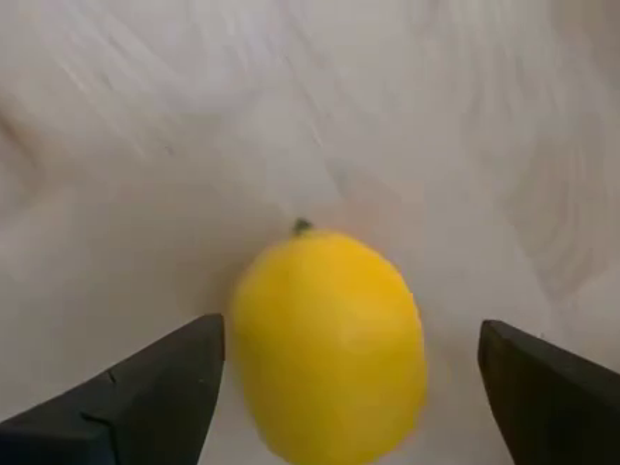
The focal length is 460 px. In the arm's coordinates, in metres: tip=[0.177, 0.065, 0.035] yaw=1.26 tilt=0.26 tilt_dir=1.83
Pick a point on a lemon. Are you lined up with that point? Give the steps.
Lemon: at (329, 344)
Going straight down, the gripper lands at: (351, 324)
Offset right in the picture: about -0.006 m
Offset up in the picture: about -0.004 m
Picture right, in the arm's axes = (cos(yaw), sin(yaw)) = (cos(1.26), sin(1.26)) = (0.306, 0.952)
Picture up, in the arm's axes = (-sin(yaw), cos(yaw)) = (-0.952, 0.306)
Move = offset right * picture right + offset up * picture up = -0.006 * (0.306, 0.952) + (-0.004) * (-0.952, 0.306) = (0.002, -0.007) m
New position = tip + move = (0.177, 0.065) + (0.002, -0.007) = (0.179, 0.058) m
Distance to move = sqrt(0.002^2 + (-0.007)^2) = 0.007 m
Lined up (within 0.02 m)? 0.007 < 0.02, so yes
